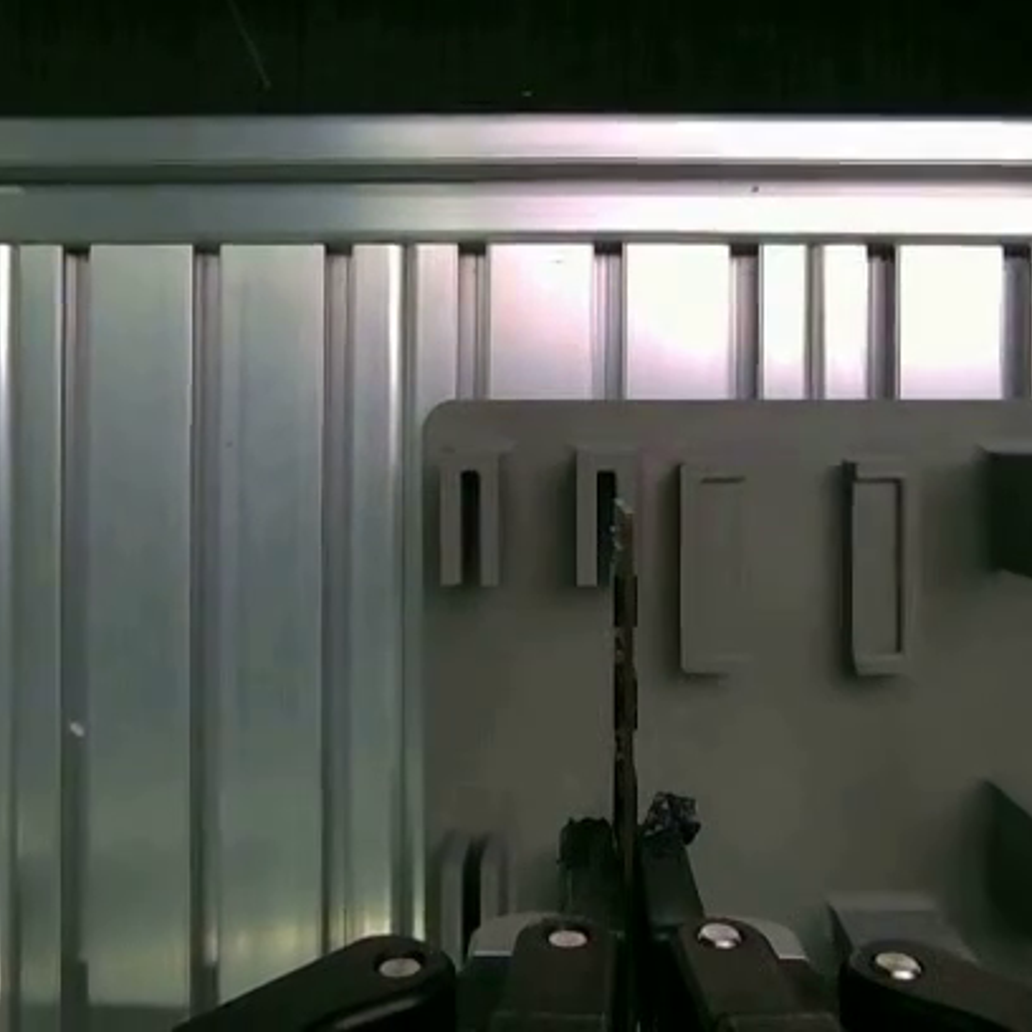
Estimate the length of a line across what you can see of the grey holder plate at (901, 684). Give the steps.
Physical size ≈ 15.6 cm
Edges: (814, 403), (814, 949)
Size in pixels = 949 - 403 = 546 px
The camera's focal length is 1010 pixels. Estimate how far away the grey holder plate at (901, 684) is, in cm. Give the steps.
Depth = focal length × physical size / size in pixels = 1010 × 15.6 / 546 = 28.9 cm
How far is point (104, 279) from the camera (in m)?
0.293
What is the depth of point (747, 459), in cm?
28.2
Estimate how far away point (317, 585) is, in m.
0.293
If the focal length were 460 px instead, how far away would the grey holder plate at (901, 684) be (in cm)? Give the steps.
Depth = focal length × physical size / size in pixels = 460 × 15.6 / 546 = 13.1 cm
